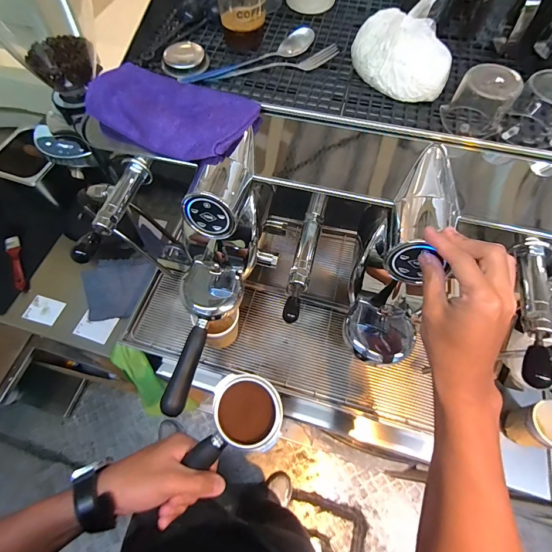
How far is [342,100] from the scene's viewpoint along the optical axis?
1.443 feet

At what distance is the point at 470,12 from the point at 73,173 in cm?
74.6

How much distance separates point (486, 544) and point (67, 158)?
2.681 feet

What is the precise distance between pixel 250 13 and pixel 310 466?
1.459 meters

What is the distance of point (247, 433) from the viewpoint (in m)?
0.337

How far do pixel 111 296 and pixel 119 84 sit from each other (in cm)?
49.0

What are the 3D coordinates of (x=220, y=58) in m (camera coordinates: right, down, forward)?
(-0.080, -0.310, 0.466)

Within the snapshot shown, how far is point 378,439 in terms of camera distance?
3.920ft

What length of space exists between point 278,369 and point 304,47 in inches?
19.78

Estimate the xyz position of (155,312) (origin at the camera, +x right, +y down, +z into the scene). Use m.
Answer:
(-0.243, 0.074, 0.644)

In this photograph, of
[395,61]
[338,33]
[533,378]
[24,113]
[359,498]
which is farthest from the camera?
[359,498]

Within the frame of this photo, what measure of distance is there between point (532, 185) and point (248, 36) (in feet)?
2.407

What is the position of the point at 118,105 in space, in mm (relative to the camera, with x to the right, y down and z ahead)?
(-199, -215, 403)

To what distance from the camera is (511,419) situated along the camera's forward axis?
0.654 metres

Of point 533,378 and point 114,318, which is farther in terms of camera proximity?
point 114,318

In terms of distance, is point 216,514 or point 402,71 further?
point 216,514

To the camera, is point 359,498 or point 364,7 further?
point 359,498

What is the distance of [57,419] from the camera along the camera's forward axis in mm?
1409

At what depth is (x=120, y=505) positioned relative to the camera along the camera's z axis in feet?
1.051

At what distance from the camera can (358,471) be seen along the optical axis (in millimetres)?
1345

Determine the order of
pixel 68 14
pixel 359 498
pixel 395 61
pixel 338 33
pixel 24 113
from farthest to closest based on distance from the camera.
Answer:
1. pixel 359 498
2. pixel 24 113
3. pixel 68 14
4. pixel 338 33
5. pixel 395 61

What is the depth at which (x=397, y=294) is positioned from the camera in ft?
1.473

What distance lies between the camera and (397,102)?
0.436 meters
